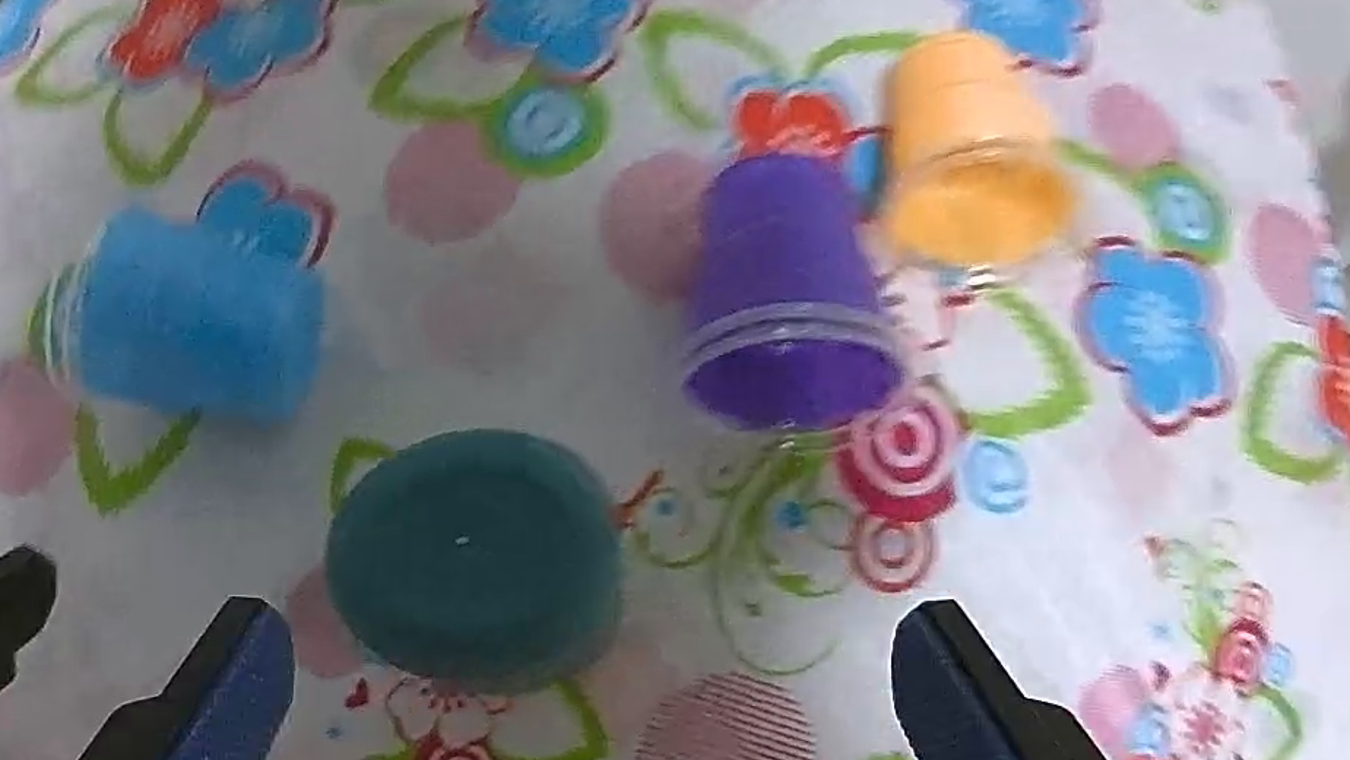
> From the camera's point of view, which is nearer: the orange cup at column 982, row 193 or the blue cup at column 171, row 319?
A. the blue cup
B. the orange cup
A. the blue cup
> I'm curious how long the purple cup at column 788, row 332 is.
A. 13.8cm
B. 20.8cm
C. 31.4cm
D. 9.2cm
D. 9.2cm
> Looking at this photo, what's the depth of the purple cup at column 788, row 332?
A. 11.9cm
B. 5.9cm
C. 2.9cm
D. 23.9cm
D. 23.9cm
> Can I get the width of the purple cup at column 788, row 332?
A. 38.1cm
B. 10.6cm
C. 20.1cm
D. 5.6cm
D. 5.6cm
